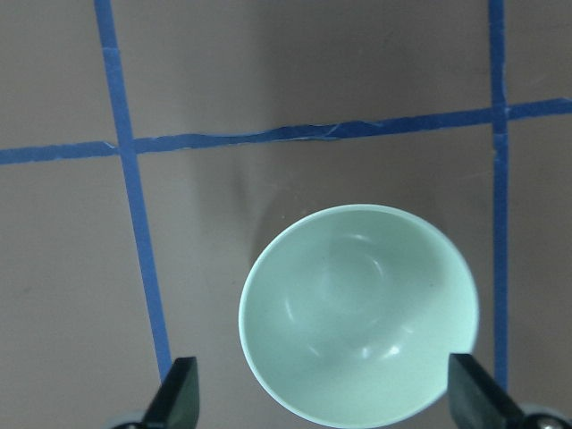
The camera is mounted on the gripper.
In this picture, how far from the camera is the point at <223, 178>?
roughly 10.5 inches
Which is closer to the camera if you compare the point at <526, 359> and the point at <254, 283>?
the point at <254, 283>
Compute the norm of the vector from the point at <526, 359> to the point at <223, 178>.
roughly 10.0 inches
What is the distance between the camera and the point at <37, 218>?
roughly 10.6 inches
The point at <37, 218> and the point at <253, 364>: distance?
roughly 6.7 inches
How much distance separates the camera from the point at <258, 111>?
roughly 10.2 inches
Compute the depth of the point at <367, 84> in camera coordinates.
roughly 10.2 inches
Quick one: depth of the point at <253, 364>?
roughly 9.1 inches
